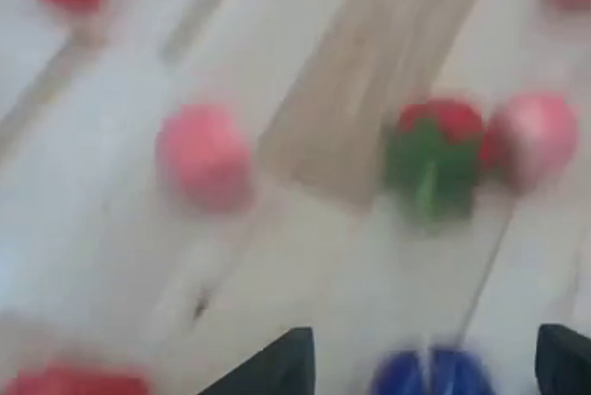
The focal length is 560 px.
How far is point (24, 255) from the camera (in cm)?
17.8
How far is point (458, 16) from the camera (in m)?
0.214
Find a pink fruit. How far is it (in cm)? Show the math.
Position in the image: (204, 151)
Opposite edges: (204, 105), (204, 207)
Span in the image = 207 − 105 = 102 px
True span ≈ 3.1 cm
Distance = focal length × true span / span in the image = 560 × 3.1 / 102 = 17.0 cm
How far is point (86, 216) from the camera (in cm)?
18.3
